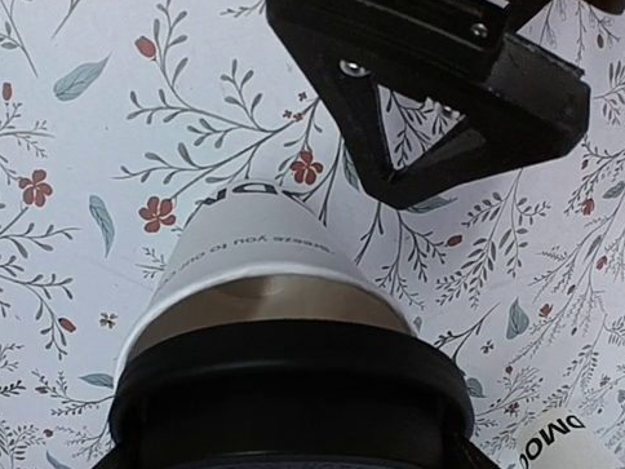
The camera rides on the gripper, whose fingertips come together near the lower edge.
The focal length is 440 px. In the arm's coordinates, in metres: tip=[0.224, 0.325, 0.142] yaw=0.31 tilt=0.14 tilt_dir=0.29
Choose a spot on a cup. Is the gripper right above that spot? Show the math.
Cup: pixel (253, 256)
Going straight down, the gripper lands at: (291, 465)
Offset right in the picture ≈ -0.003 m
Offset up in the picture ≈ 0.036 m
Picture right, in the arm's axes = (cos(yaw), sin(yaw)) = (cos(0.31), sin(0.31)) = (0.952, 0.305)
Picture up, in the arm's axes = (-sin(yaw), cos(yaw)) = (-0.305, 0.952)
Move = offset right × picture right + offset up × picture up = -0.003 × (0.952, 0.305) + 0.036 × (-0.305, 0.952) = (-0.014, 0.033) m
Goal = tip + move = (0.224, 0.325) + (-0.014, 0.033) = (0.210, 0.358) m
Length of the move = √((-0.014)² + 0.033²) = 0.036 m
Lined up (within 0.02 m)? 0.036 ≥ 0.02, so no
